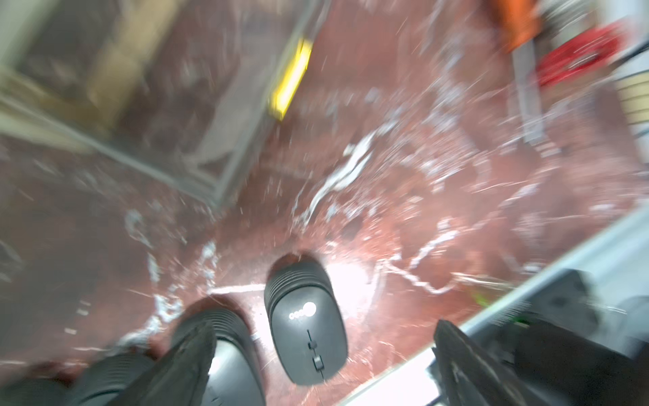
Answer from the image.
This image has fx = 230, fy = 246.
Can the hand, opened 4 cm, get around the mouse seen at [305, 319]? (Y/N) N
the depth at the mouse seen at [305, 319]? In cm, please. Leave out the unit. 18
